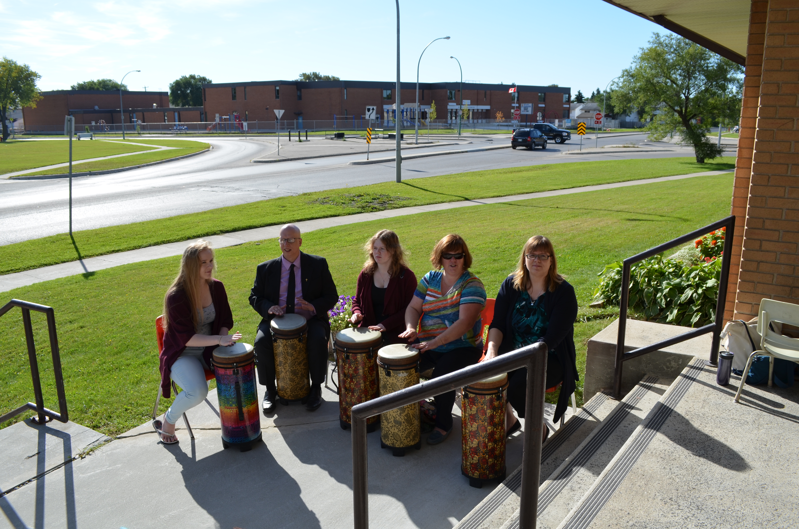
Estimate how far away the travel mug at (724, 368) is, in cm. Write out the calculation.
Endpoints: (727, 351), (721, 385)
Physical span ≈ 24.3 cm
Span in pixels = √((727 − 721)² + (385 − 351)²) = 35 px
Focal length ≈ 600 px
Distance = focal length × physical span ÷ span in pixels = 600 × 24.3 ÷ 35 = 416.6 cm
